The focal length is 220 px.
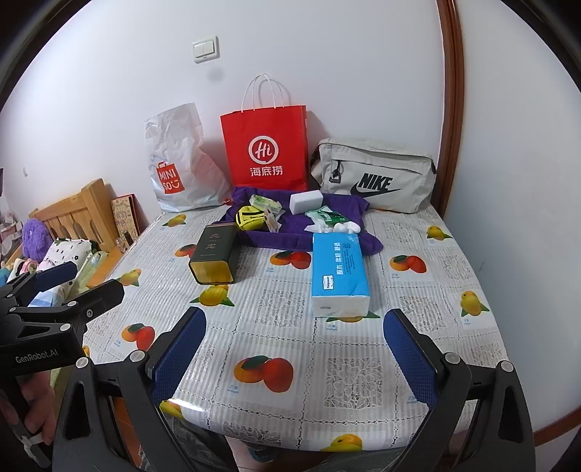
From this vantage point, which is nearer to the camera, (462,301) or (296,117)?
(462,301)

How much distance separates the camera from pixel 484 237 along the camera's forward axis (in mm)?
486

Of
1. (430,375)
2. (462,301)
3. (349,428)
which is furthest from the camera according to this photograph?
(462,301)

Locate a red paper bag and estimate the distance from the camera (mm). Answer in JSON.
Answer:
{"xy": [267, 153], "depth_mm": 589}

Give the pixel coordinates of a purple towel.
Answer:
(291,232)

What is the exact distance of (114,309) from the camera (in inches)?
13.89

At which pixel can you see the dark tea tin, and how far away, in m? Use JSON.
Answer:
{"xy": [215, 256], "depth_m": 0.383}

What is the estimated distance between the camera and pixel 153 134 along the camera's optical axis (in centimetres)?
46.7

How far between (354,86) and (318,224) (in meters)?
0.463

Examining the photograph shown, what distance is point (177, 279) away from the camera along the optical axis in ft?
1.402

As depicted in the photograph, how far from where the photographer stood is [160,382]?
0.196 ft

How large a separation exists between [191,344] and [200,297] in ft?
1.074

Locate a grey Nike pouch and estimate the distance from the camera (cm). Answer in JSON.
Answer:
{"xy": [374, 176], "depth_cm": 55.8}

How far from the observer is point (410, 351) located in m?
0.081

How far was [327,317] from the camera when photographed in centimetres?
34.6

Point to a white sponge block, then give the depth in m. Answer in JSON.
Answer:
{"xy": [306, 202], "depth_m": 0.564}

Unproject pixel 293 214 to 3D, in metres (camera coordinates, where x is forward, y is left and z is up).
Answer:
(0.584, 0.004, 0.086)

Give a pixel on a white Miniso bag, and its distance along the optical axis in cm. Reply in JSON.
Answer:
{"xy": [174, 163], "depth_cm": 52.5}

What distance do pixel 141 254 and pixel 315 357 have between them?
0.510m

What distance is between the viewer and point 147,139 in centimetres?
47.8

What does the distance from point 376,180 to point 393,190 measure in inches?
2.15

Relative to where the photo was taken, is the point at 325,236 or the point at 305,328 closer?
the point at 305,328

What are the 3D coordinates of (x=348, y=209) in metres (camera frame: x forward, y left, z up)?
(0.573, -0.139, 0.099)
